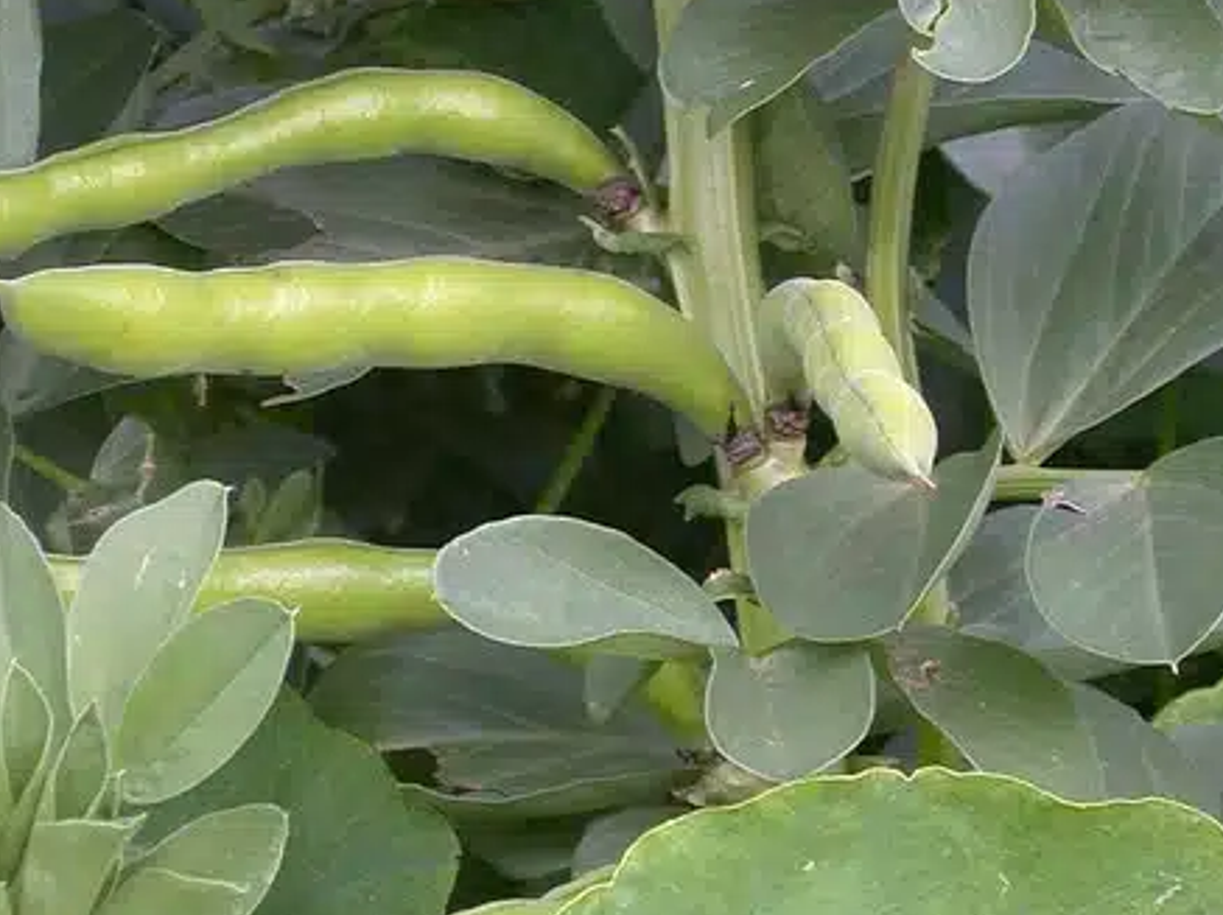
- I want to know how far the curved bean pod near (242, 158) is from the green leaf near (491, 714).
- About 13.0 cm apart.
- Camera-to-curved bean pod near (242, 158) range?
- That's 65.1 cm.
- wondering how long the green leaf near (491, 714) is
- My estimate is 7.8 cm.
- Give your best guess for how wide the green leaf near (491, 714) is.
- About 3.1 cm, judging by the image.
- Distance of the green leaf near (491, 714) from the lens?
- 69.9 cm from the camera.
